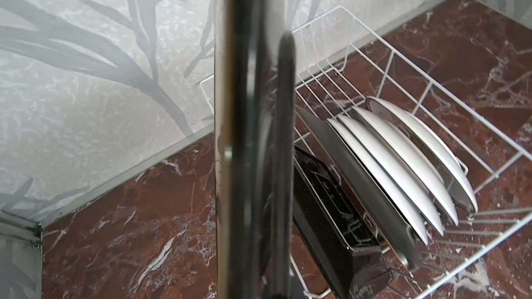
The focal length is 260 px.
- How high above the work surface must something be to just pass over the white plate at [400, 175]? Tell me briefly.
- It reaches 7.3 inches.
